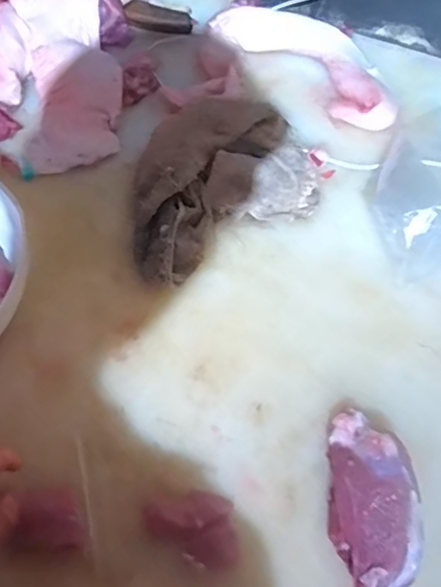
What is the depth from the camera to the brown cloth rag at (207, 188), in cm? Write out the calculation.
Edge pixels: (252, 99), (144, 279)
Actual size parallel to the image plane ≈ 22.0 cm
Size in the image = √((252 − 144)² + (279 − 99)²) = 210 px
Focal length ≈ 550 px
Distance = focal length × actual size ÷ size in the image = 550 × 22.0 ÷ 210 = 57.6 cm
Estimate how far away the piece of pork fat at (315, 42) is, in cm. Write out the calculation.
Edge pixels: (233, 7), (395, 121)
Actual size parallel to the image plane ≈ 24.0 cm
Size in the image = √((395 − 233)² + (121 − 7)²) = 198 px
Distance = focal length × actual size ÷ size in the image = 550 × 24.0 ÷ 198 = 66.7 cm
